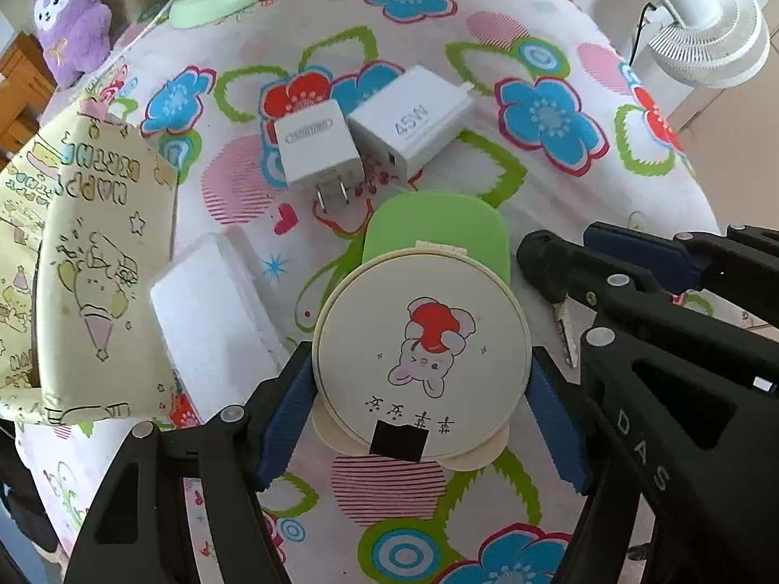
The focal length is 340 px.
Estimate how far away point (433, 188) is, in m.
0.181
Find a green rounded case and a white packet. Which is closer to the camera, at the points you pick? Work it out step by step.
Green rounded case: at (435, 231), depth ≈ 16.7 cm
White packet: at (209, 332), depth ≈ 12.8 cm
Compare the depths: 12.8 < 16.7
Closer: white packet
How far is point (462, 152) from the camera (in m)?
0.187
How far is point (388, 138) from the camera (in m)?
0.159
